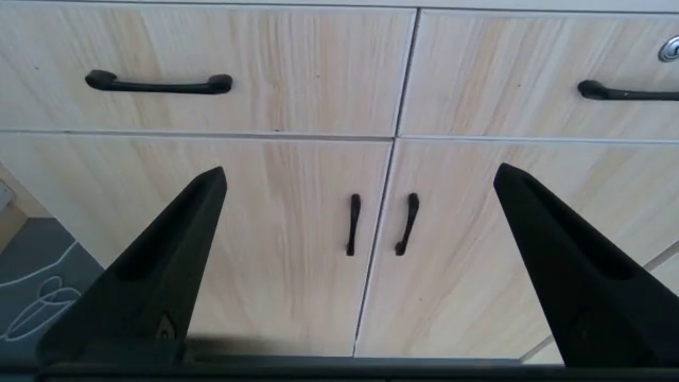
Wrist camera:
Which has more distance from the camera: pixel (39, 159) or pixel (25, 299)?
pixel (25, 299)
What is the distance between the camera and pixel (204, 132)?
37.6 centimeters
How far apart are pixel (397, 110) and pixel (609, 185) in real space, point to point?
35.4 centimeters
